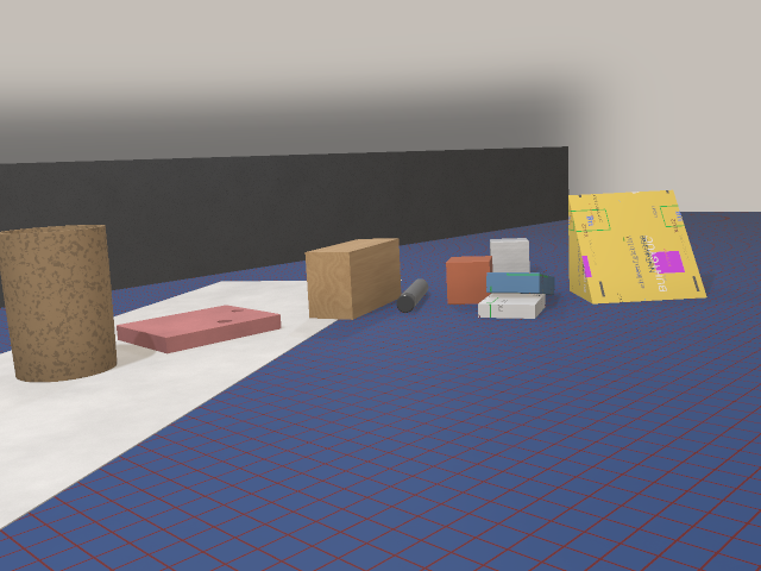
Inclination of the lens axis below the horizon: 9°
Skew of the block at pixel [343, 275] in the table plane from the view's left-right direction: 67°
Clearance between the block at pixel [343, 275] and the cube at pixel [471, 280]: 6 cm
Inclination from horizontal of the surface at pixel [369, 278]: 90°
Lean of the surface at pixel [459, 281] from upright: 0°
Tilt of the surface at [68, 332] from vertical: 1°
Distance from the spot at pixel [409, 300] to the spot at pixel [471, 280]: 7 cm
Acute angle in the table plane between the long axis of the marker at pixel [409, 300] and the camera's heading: 11°
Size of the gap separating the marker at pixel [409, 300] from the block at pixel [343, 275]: 1 cm
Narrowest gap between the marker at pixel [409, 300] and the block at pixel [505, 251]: 13 cm
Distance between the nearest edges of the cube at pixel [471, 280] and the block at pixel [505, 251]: 16 cm
